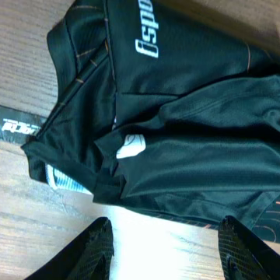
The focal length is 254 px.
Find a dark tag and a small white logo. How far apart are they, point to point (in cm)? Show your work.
Dark tag: pixel (13, 124), depth ≈ 20.0 cm
Small white logo: pixel (129, 144), depth ≈ 18.3 cm
Offset in the image plane ≈ 9.7 cm
Depth offset = 20.0 - 18.3 = 1.7 cm
Distance = √(offset in the image plane² + depth offset²) = √(9.7² + 1.7²) = 9.8 cm
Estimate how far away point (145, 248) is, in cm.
27.7
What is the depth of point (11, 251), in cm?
26.5
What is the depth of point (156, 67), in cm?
16.3
